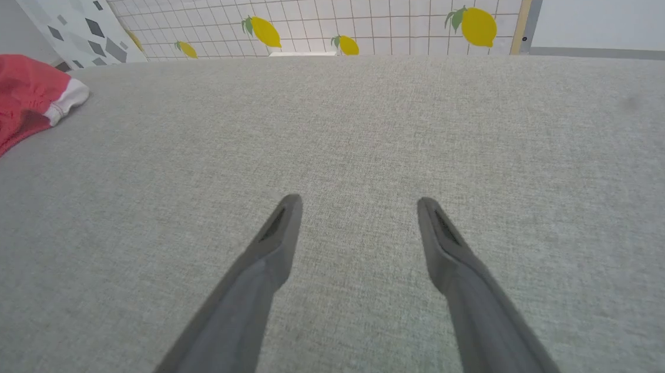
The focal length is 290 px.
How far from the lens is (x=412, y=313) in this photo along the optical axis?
11.9 centimetres

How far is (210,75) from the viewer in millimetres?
322

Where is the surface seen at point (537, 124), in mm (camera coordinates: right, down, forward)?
(133, -40, 177)

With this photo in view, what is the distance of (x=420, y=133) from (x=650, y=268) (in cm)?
12.9

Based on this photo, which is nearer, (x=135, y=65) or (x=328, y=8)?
(x=135, y=65)

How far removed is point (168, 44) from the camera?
1005 millimetres

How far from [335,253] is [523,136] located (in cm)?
13.6

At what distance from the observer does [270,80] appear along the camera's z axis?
0.28m

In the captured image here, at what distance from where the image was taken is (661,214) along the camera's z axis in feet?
0.40

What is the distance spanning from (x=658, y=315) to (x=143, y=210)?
10.20 inches

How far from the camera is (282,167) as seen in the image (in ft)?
0.62

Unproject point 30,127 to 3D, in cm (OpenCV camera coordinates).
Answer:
(-30.6, -6.0, 29.6)

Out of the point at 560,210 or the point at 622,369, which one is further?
the point at 560,210

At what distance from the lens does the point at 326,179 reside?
17.6 cm

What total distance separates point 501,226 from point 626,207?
0.204 ft

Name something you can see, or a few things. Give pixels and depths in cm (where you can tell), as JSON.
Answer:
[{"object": "lemon-print tiled wall", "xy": [384, 2], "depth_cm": 66.9}, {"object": "shorts", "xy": [13, 95]}]

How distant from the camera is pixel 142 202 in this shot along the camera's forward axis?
0.630 ft

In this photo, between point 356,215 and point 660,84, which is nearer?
point 356,215
